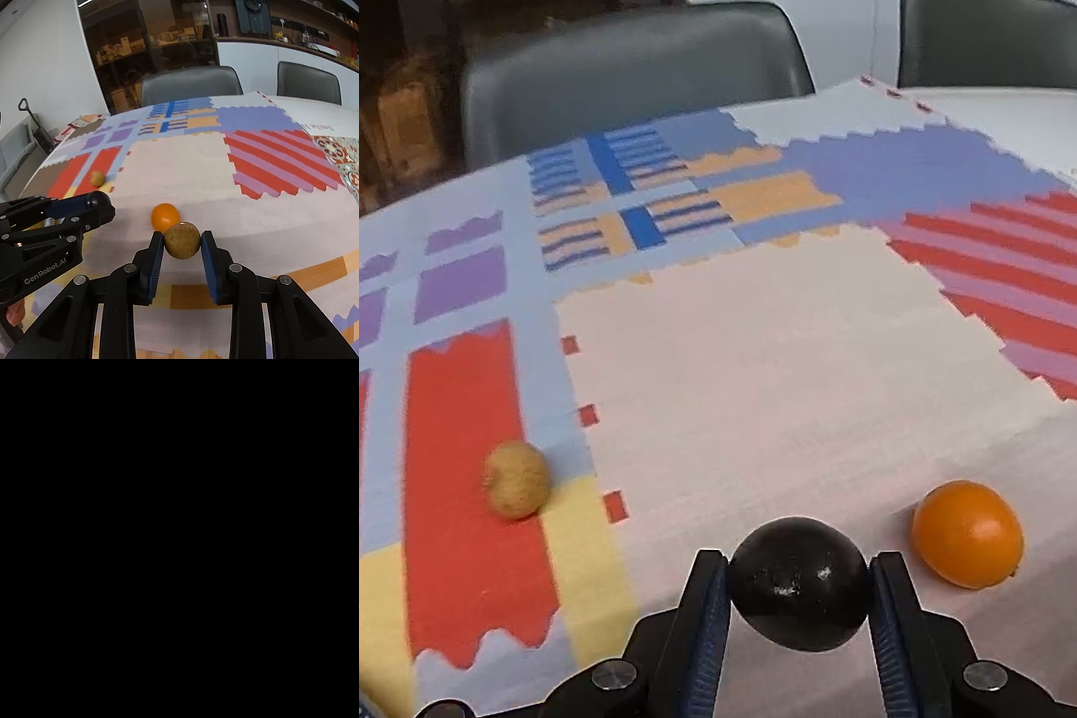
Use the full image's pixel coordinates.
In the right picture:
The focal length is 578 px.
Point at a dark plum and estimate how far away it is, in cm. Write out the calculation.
Pixel: (801, 585)
Edges: (771, 641), (829, 526)
Span in pixels = √((829 − 771)² + (641 − 526)²) = 129 px
Physical span ≈ 2.6 cm
Distance = focal length × physical span / span in pixels = 578 × 2.6 / 129 = 11.6 cm
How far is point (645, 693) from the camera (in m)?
0.075
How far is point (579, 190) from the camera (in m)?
0.376
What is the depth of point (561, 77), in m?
0.449
